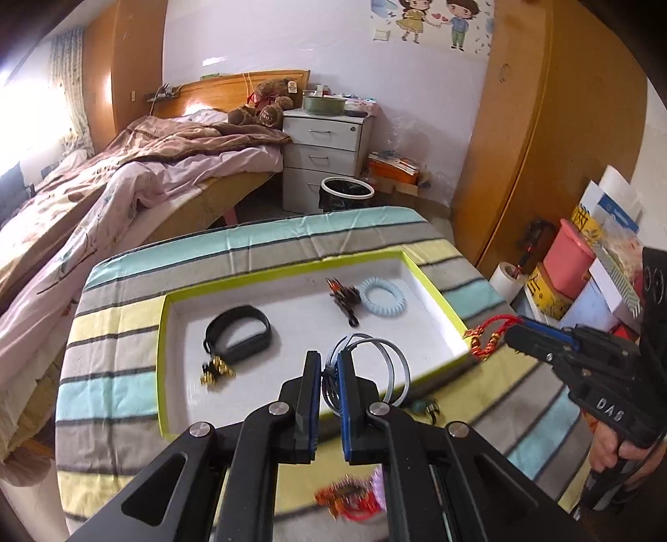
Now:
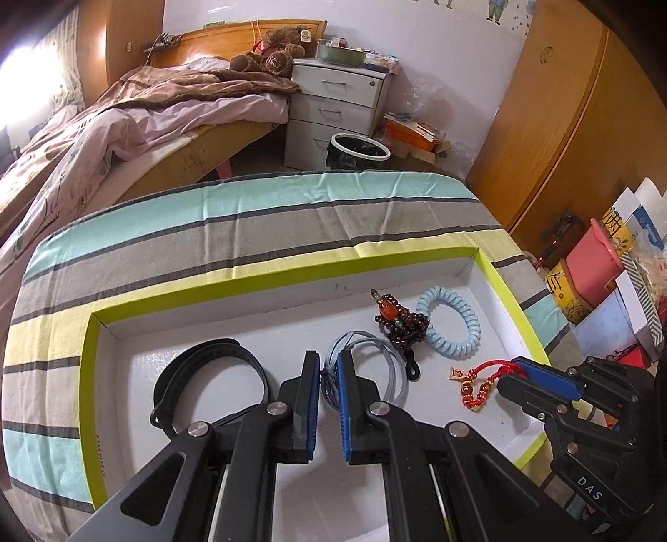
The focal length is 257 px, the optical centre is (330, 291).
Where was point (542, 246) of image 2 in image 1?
[518, 254]
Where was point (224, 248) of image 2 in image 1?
[242, 265]
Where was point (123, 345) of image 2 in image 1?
[181, 317]
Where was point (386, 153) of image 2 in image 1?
[370, 191]
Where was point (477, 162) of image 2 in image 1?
[458, 188]
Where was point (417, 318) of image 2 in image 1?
[350, 289]
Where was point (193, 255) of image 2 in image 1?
[223, 269]
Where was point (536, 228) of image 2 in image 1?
[510, 239]
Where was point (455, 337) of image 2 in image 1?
[386, 305]
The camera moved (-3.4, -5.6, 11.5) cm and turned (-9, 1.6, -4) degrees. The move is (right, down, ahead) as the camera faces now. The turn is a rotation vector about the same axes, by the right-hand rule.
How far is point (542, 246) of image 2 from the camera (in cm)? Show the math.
In image 1: (518, 254)
Lens distortion: too large to triangulate
Estimated depth ≈ 69.0 cm
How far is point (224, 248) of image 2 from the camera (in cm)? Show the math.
In image 1: (242, 265)
Lens distortion: too large to triangulate
Estimated depth ≈ 17.9 cm
